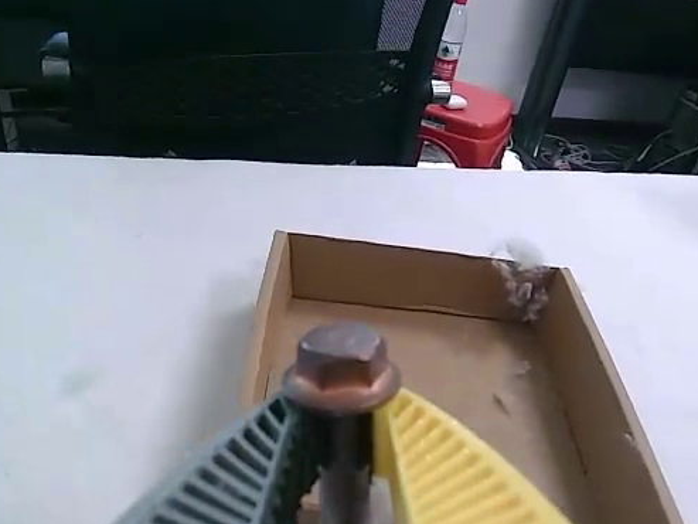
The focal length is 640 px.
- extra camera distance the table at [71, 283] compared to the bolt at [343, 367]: 8 inches
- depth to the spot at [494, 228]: 16 inches
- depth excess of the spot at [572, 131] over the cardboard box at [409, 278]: 68 inches
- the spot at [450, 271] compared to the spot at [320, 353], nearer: the spot at [320, 353]
